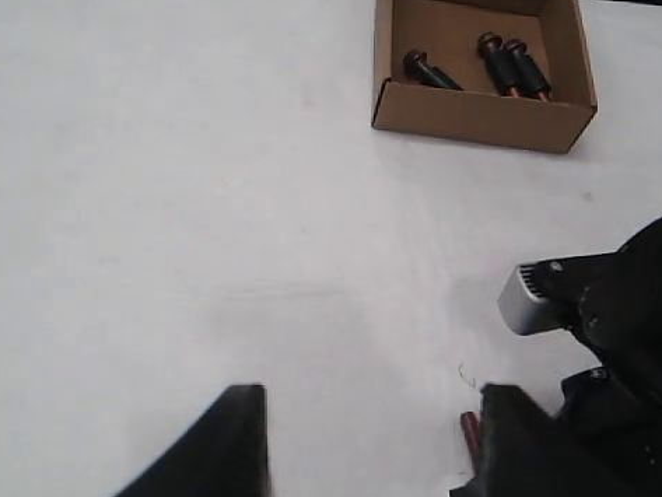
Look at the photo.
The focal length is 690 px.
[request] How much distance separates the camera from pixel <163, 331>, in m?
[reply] I'd say 0.407 m.
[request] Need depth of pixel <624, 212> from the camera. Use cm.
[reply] Maybe 49.8 cm.
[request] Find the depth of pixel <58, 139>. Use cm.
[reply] Roughly 46.6 cm.
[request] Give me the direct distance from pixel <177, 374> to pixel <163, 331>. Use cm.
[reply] I get 2.8 cm.
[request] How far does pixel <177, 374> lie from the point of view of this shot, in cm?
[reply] Roughly 39.5 cm from the viewpoint.
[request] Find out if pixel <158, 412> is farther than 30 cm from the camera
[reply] Yep
